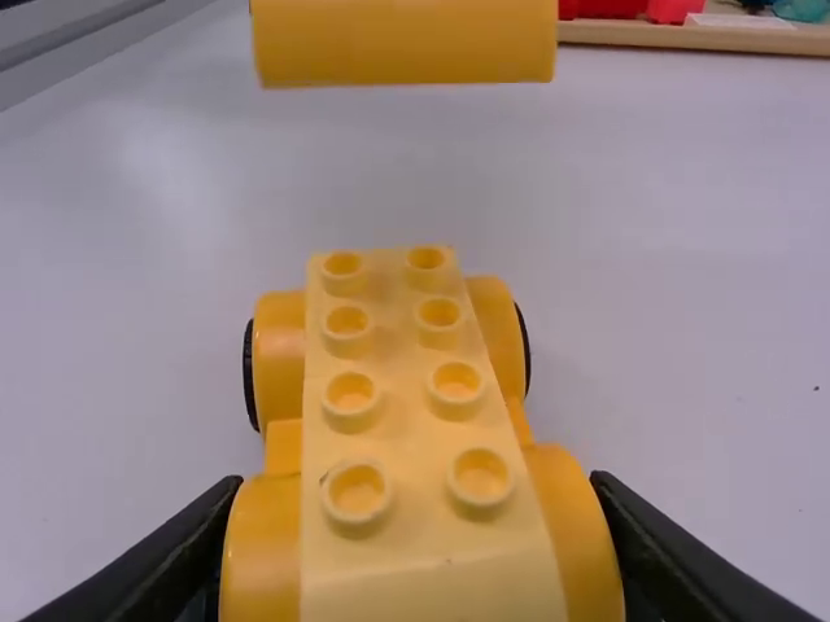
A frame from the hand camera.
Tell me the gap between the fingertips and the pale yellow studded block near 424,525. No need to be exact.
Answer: approximately 3 centimetres
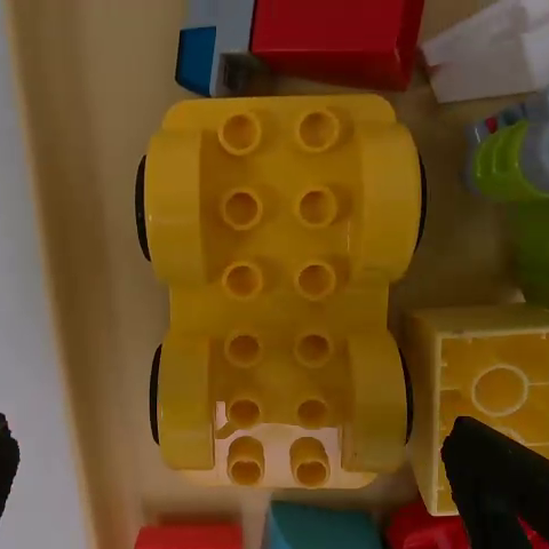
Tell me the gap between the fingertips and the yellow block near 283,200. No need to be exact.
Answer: approximately 5 centimetres
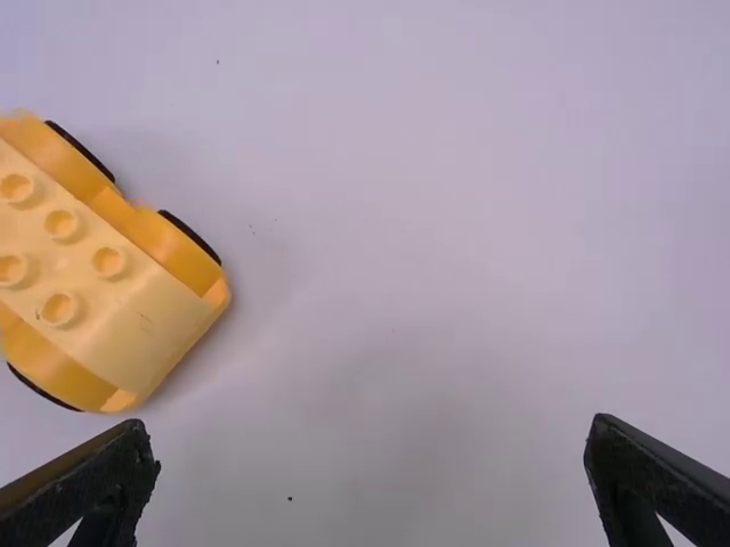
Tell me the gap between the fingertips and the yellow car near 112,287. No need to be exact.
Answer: approximately 8 centimetres
